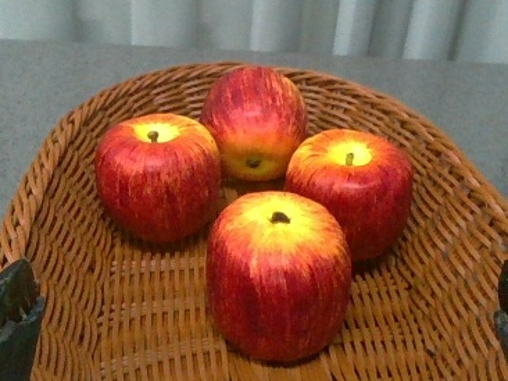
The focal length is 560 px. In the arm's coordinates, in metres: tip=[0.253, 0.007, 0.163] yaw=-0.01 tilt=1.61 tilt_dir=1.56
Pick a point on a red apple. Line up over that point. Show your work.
Red apple: pixel (357, 174)
Going straight down, the gripper lands: below the image
Gap right in the image ~ 0.070 m
Gap up in the image ~ 0.163 m
Image right, in the arm's axes = (cos(yaw), sin(yaw)) = (cos(-0.01), sin(-0.01)) = (1.000, -0.010)
Image up, in the arm's axes = (-sin(yaw), cos(yaw)) = (0.010, 1.000)
Move = gap right * image right + gap up * image up = 0.070 * (1.000, -0.010) + 0.163 * (0.010, 1.000) = (0.072, 0.162) m
Goal = tip + move = (0.253, 0.007) + (0.072, 0.162) = (0.325, 0.169) m
Distance to move = sqrt(0.072**2 + 0.162**2) = 0.177 m
Already lined up (within 0.02 m)? 0.177 >= 0.02, so no
